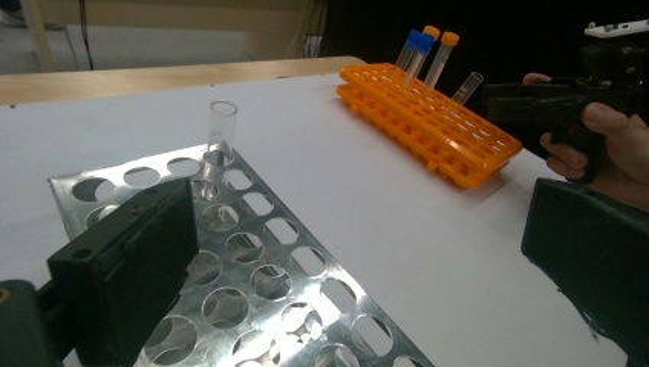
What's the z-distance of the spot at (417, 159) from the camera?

0.426 m.

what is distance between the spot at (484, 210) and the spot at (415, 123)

0.130 m.

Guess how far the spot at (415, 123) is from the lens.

0.405 m.

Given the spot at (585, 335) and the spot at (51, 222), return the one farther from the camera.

The spot at (585, 335).

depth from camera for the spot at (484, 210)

0.380 m.

